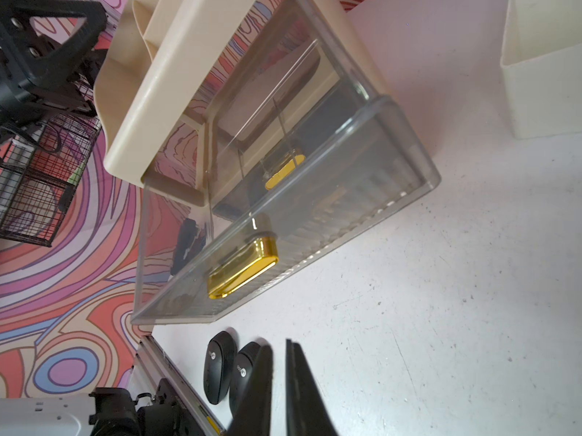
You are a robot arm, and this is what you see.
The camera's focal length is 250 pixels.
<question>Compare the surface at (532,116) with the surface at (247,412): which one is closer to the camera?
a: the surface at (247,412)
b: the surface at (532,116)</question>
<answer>a</answer>
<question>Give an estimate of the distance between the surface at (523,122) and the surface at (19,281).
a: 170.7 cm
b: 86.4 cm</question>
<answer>b</answer>
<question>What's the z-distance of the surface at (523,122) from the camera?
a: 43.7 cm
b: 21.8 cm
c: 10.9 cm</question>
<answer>b</answer>
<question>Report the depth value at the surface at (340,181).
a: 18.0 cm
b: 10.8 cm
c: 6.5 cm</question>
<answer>b</answer>
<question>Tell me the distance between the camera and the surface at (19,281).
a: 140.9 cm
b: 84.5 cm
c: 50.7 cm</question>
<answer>c</answer>
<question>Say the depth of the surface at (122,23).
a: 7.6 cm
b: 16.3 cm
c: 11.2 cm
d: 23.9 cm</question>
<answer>d</answer>
